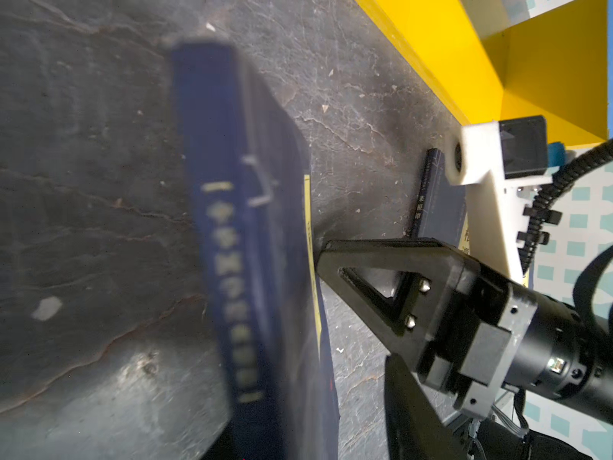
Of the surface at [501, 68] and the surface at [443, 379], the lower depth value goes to the surface at [443, 379].
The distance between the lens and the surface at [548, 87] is 31.6 cm.
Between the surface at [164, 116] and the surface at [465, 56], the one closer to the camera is the surface at [164, 116].
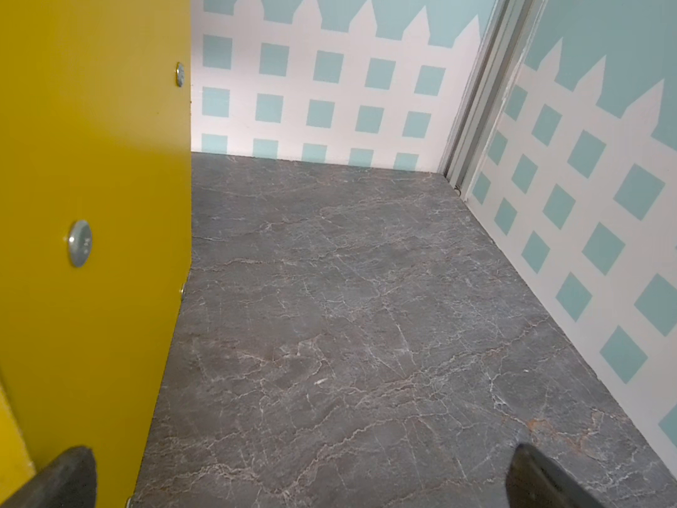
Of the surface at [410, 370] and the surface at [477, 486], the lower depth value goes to the surface at [477, 486].
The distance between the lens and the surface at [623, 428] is 28.1 cm.
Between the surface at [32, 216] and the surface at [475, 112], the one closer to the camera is the surface at [32, 216].
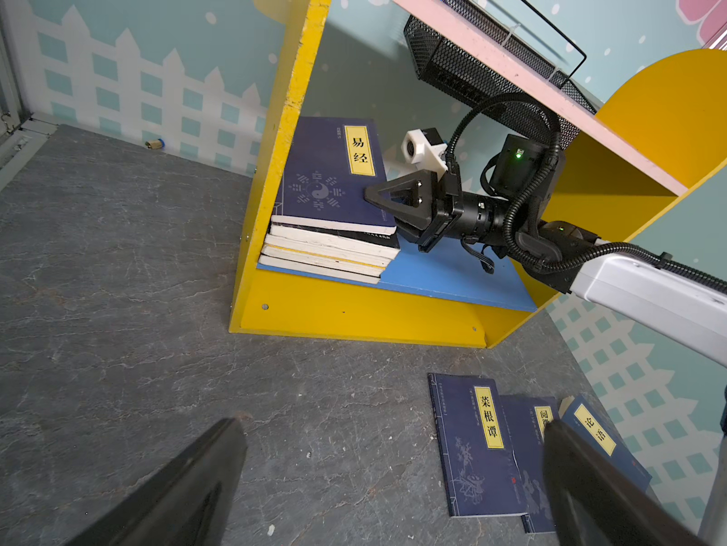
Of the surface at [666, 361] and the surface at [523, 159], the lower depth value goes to the surface at [523, 159].
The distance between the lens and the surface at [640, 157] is 31.1 cm.
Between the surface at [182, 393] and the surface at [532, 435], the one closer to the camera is the surface at [182, 393].
